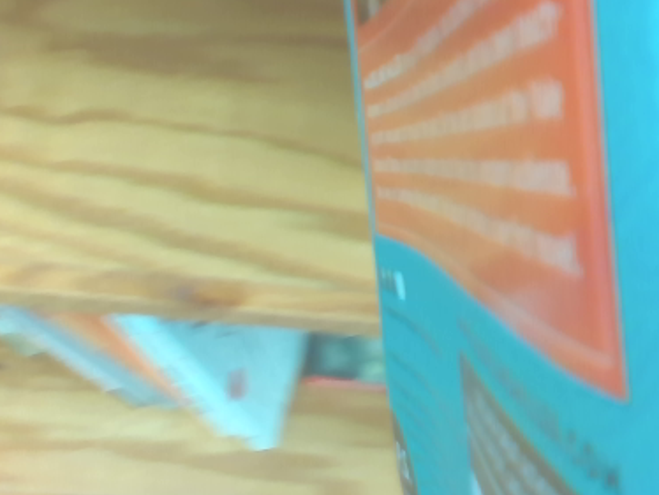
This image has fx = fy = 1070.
Can you measure point (x=150, y=48) to point (x=303, y=266) (centimetres)? Format: JSON

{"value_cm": 16}

Next: point (x=14, y=441) or point (x=57, y=243), which is closer to the camera? Format: JSON

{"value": "point (x=57, y=243)"}

Say the depth of point (x=175, y=228). Measure in centimetres. Format: JSON

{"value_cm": 53}

I want to know how far point (x=303, y=266) is from the camera. Measure in centimetres. Format: JSON

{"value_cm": 53}

